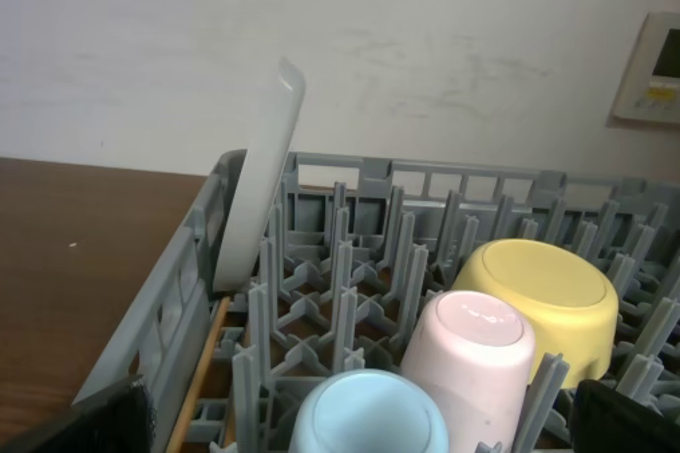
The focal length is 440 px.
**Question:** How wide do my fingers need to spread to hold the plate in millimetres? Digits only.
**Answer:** 23

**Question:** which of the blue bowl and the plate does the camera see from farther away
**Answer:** plate

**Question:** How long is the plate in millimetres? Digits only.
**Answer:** 162

